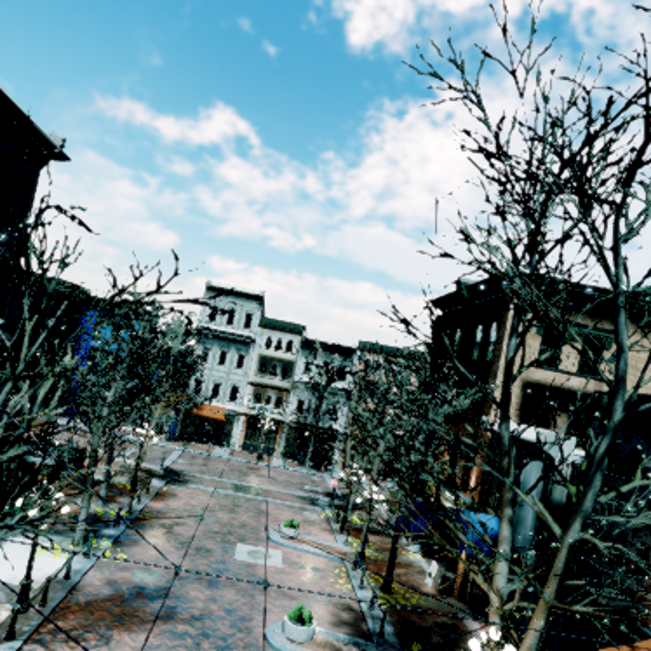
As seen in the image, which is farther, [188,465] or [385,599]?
[188,465]

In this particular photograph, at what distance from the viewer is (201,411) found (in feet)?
157

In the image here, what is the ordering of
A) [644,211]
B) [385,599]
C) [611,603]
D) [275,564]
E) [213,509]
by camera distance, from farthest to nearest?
[213,509]
[275,564]
[385,599]
[611,603]
[644,211]

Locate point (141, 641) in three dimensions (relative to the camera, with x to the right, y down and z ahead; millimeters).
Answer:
(-5164, 8918, 15088)

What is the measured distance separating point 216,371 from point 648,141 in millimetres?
42898

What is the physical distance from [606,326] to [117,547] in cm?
2230

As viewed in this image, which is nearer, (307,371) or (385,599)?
(385,599)

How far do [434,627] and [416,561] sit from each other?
7456 millimetres

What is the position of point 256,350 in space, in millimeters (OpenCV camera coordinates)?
(-6304, 2520, 50335)

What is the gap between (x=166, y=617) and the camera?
659 inches

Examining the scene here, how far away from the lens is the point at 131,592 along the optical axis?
1790cm

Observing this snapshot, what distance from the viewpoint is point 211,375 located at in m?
49.7

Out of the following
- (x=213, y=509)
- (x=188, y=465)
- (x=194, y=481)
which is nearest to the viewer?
(x=213, y=509)

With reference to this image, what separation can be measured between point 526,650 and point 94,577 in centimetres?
1410

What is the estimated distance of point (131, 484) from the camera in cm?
2922

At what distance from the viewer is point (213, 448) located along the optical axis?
4794 cm

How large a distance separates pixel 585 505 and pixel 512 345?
3.91 metres

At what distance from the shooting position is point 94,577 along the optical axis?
18501 millimetres

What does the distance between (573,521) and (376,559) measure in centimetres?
1669

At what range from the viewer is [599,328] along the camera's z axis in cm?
2395

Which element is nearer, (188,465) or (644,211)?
(644,211)

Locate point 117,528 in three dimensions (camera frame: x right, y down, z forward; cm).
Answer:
(-894, 879, 2328)

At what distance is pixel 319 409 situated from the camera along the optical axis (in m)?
46.9
